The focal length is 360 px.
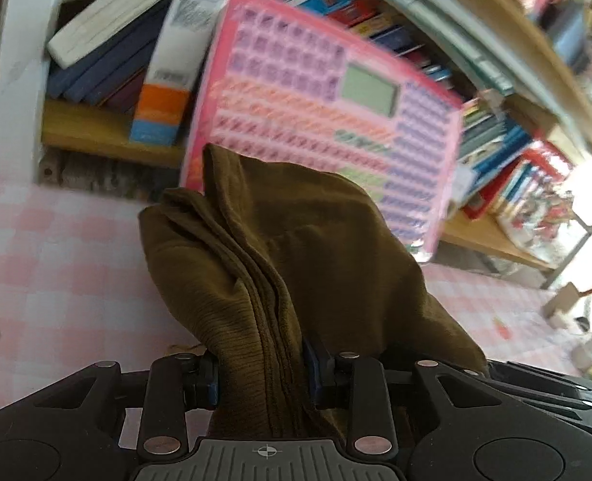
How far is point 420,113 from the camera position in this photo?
0.364 metres

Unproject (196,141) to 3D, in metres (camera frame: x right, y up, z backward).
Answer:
(-0.074, 0.075, -0.258)

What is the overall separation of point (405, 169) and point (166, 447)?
1.201 feet

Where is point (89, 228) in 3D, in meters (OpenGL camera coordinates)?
(-0.157, 0.010, -0.244)

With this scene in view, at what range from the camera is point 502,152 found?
509 mm

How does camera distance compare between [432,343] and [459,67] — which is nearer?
[432,343]

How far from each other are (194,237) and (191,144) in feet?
0.450

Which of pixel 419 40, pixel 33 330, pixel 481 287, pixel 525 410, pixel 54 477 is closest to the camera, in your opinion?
pixel 54 477

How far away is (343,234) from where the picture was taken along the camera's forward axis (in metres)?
0.180

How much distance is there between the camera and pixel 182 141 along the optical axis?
307 millimetres

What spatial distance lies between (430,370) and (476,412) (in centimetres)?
2.5

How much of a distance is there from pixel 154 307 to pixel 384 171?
25.6cm

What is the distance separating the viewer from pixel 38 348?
6.23 inches

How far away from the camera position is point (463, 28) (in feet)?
1.294

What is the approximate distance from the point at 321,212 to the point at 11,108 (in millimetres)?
252

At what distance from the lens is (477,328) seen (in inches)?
15.32

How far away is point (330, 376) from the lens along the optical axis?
0.330 feet

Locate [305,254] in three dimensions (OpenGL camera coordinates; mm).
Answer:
(5, -7, -172)

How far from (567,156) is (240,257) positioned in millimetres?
706

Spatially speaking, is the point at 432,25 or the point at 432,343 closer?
the point at 432,343

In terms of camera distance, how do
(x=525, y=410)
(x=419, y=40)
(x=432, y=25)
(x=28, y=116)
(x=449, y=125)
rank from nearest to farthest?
(x=525, y=410)
(x=28, y=116)
(x=432, y=25)
(x=419, y=40)
(x=449, y=125)

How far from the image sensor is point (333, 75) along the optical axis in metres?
0.300

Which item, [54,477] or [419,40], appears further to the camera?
[419,40]
